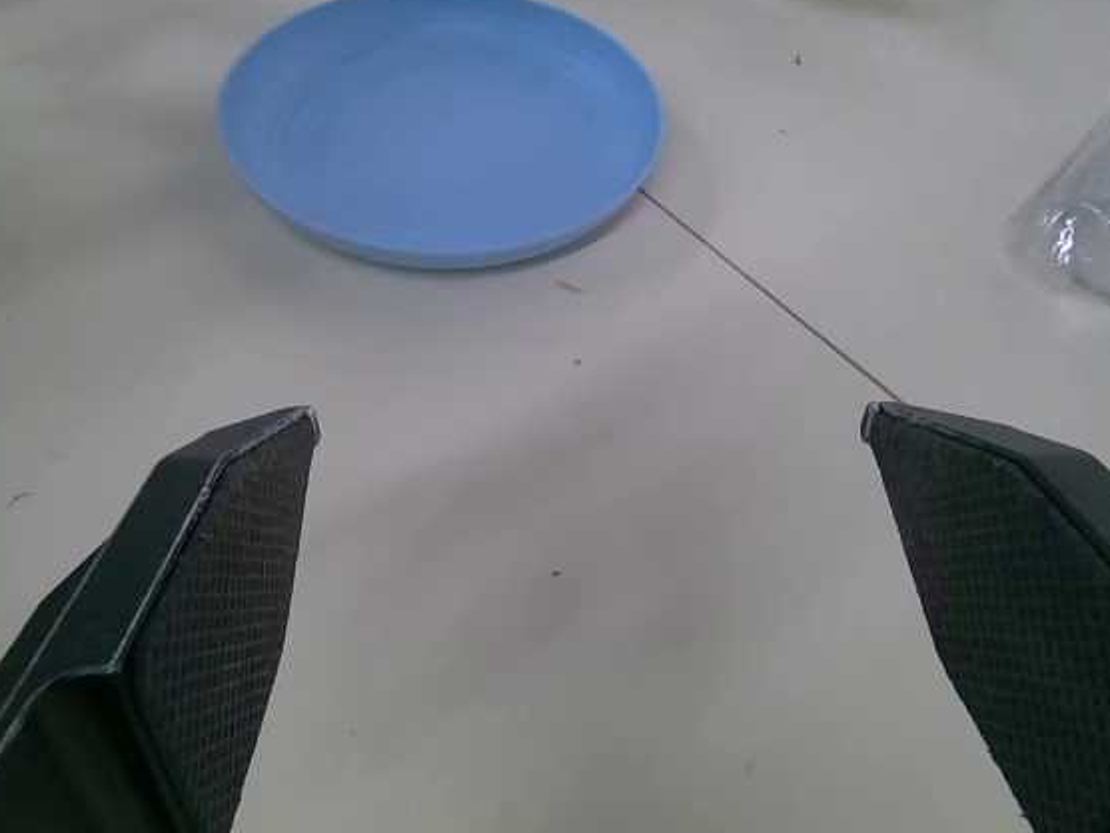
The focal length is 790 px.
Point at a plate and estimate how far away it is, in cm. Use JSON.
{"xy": [434, 126], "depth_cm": 39.4}
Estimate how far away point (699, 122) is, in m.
0.42
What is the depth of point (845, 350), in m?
0.32
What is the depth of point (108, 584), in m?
0.06
